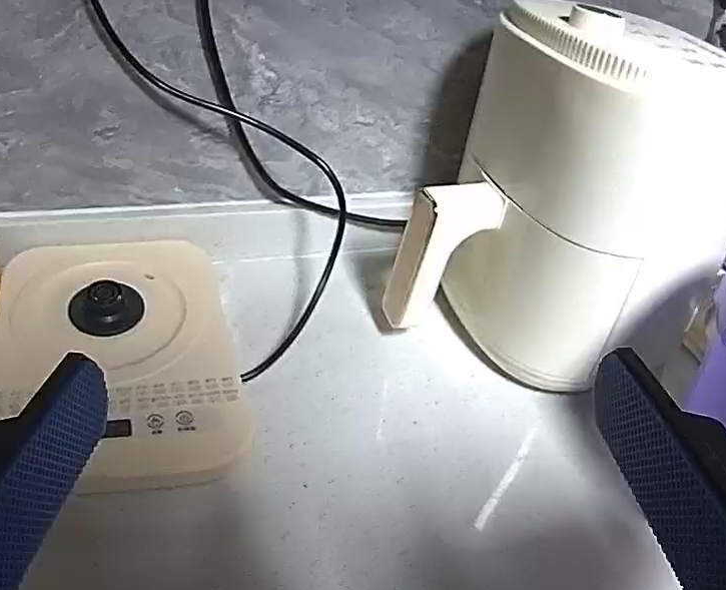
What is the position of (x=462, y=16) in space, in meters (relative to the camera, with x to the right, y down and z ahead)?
(0.085, -0.229, 0.471)

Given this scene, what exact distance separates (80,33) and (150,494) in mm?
314

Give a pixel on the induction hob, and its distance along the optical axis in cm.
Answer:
(116, 354), 38.9 cm

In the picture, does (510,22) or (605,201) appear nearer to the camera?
(605,201)

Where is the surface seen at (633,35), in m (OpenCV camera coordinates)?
(0.193, -0.175, 0.376)

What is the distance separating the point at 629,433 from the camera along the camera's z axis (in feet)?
0.333

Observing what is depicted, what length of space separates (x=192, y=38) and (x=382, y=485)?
0.336 metres

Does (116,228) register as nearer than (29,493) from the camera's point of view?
No

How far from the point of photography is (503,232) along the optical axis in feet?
1.390

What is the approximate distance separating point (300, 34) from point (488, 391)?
30.5cm

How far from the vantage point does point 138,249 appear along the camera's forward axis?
1.568 ft

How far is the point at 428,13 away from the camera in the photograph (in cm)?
45.9

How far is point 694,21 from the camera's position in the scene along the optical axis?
556 mm

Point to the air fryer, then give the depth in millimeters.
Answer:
(590, 213), 363 millimeters

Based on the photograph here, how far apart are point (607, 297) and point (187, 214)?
332 mm

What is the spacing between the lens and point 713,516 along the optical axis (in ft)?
0.238

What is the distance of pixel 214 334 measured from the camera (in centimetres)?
42.3

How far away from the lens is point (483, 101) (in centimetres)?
43.9

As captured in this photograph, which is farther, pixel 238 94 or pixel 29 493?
pixel 238 94
